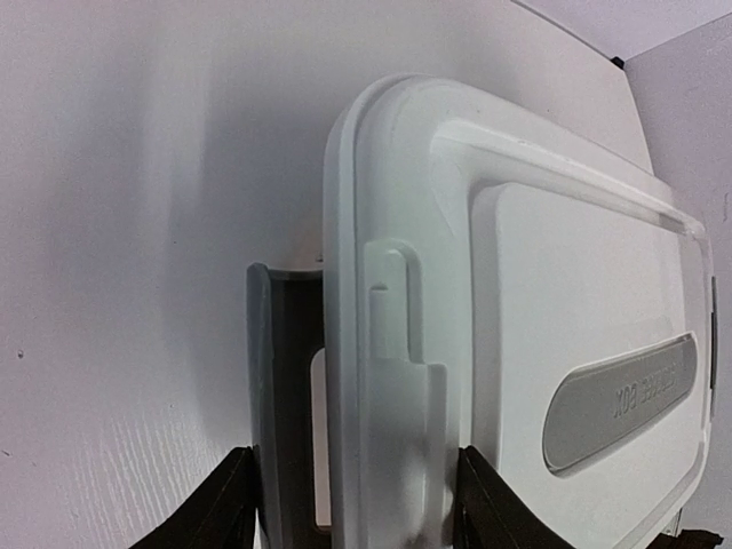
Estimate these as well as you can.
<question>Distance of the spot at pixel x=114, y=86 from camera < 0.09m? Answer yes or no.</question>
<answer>No</answer>
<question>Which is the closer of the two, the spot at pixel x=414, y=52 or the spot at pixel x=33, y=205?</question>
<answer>spot at pixel x=33, y=205</answer>
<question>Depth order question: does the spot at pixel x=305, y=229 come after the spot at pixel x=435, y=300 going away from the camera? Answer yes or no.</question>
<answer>Yes</answer>
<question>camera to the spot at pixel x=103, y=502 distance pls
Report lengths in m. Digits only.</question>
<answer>0.165</answer>
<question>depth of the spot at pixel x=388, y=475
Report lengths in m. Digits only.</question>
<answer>0.074</answer>
